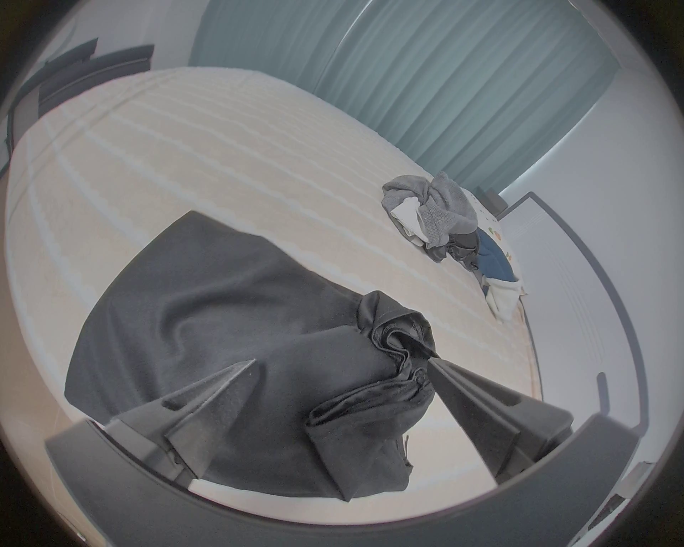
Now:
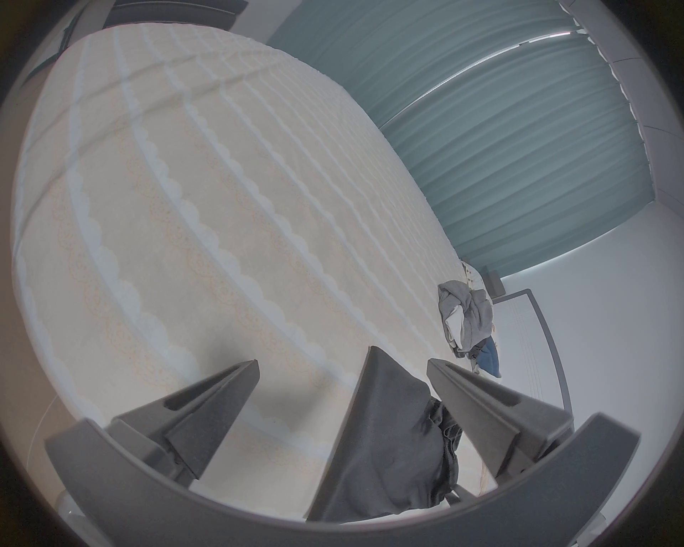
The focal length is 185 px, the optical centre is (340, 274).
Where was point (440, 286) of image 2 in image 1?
[385, 187]
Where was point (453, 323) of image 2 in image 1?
[404, 213]
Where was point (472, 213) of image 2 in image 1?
[439, 135]
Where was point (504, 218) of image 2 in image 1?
[475, 128]
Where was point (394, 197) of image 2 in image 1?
[302, 123]
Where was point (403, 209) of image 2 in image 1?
[316, 131]
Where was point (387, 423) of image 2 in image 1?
[181, 292]
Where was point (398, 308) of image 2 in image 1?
[269, 190]
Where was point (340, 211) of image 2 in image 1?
[195, 136]
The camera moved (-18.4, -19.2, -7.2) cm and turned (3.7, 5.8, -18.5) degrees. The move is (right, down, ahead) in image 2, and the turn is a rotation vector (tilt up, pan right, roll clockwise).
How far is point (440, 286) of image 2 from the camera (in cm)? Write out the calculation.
Same point in image 1: (385, 187)
Lens distortion: too large to triangulate
Estimated depth: about 53.5 cm
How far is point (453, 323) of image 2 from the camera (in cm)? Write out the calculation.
Same point in image 1: (404, 213)
Lens distortion: too large to triangulate
Estimated depth: about 44.2 cm
